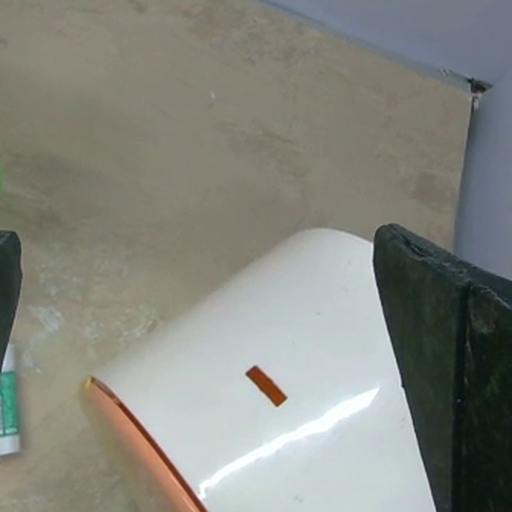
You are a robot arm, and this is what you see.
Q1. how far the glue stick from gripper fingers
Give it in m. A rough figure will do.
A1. 0.38

